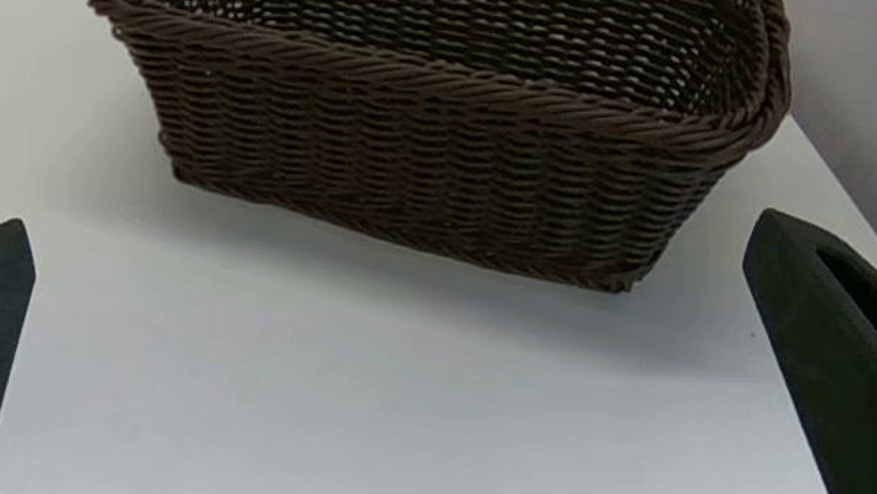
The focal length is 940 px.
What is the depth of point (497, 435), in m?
0.344
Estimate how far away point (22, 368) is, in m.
0.361
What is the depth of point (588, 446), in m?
0.341
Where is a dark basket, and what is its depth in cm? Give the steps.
Location: (445, 90)
Edges: (101, 16), (762, 145)
Apparent size = sqrt((762 - 101)**2 + (145 - 16)**2) = 673 px
Physical size ~ 26.0 cm
Depth = focal length * physical size / apparent size = 940 * 26.0 / 673 = 36.3 cm
